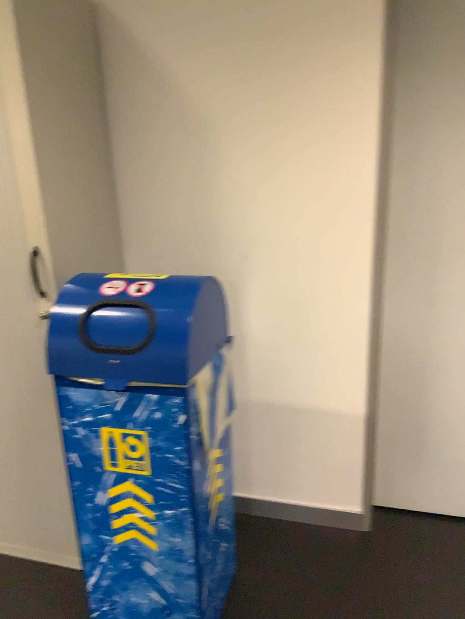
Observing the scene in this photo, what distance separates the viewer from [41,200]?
4.71 ft

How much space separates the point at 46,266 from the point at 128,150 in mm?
543

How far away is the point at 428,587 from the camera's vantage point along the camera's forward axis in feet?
5.57

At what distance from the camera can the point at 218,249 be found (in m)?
1.79

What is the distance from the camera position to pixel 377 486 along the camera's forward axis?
6.76 feet

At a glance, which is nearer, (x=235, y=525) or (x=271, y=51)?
(x=271, y=51)

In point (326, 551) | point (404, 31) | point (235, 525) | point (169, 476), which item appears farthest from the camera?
point (235, 525)

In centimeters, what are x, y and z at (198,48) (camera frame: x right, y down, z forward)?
(-10, -80, 161)

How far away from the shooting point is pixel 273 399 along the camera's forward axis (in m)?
1.91

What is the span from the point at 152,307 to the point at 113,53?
3.16ft

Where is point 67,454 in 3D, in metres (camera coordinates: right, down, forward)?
(-0.45, 0.42, 1.40)

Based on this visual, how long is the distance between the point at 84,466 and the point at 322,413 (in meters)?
0.88

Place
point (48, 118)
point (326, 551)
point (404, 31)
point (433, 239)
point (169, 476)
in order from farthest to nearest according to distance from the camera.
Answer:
point (326, 551) → point (433, 239) → point (404, 31) → point (48, 118) → point (169, 476)

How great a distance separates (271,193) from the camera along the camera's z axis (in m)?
1.69

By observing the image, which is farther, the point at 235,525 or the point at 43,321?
the point at 235,525

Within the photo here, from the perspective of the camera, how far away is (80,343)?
4.23 ft

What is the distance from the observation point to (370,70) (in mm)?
1508

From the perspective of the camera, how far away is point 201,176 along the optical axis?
173cm

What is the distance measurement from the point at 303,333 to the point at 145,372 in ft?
2.41

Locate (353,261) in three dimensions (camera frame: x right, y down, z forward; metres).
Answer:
(0.40, -0.14, 1.69)

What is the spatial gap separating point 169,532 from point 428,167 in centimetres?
136

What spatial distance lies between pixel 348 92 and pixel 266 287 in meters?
0.67
